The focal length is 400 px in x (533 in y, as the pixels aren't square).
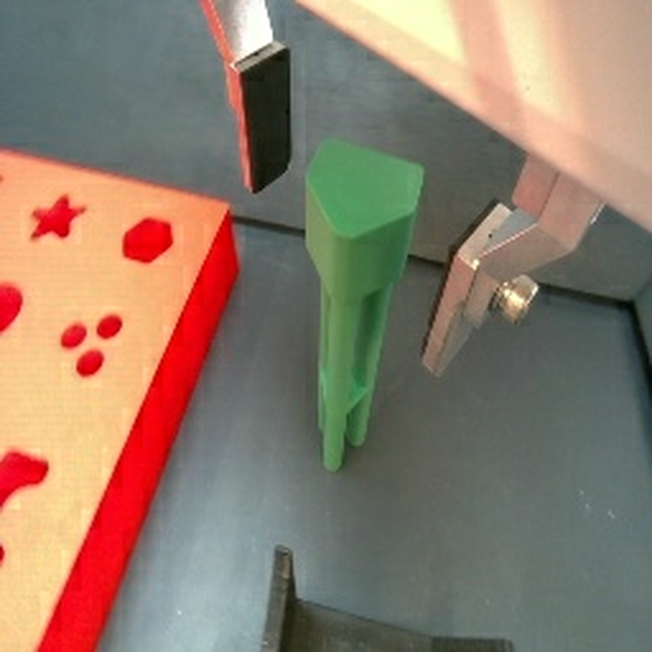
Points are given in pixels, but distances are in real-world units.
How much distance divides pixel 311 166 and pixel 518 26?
87 millimetres

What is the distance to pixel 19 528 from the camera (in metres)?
0.181

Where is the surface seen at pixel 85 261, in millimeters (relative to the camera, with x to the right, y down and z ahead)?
(-153, -33, 260)

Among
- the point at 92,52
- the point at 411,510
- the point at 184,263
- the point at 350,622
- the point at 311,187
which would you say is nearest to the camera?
the point at 311,187

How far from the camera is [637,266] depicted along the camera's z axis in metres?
0.300

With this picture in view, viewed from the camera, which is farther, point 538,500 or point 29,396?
point 538,500

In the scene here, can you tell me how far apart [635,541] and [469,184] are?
0.677ft

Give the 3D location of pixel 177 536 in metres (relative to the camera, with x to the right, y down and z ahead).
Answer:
(-0.082, 0.090, 0.229)

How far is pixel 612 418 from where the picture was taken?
0.267 meters

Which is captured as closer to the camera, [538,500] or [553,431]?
[538,500]

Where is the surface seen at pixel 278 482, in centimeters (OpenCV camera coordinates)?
(-2.4, 7.1, 24.5)

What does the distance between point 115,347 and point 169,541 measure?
89 millimetres

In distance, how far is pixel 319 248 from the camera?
0.470ft

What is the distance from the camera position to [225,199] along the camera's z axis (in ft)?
1.142

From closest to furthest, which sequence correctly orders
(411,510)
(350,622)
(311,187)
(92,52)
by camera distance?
1. (311,187)
2. (350,622)
3. (411,510)
4. (92,52)

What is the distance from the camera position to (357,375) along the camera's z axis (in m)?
0.208

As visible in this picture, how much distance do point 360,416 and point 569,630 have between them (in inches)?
5.41

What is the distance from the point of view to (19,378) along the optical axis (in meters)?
0.218

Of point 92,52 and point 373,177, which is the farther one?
point 92,52

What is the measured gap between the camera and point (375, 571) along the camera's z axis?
0.222 meters

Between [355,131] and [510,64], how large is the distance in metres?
0.268

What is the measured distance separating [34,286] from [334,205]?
0.717 feet

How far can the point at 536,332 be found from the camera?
301 mm
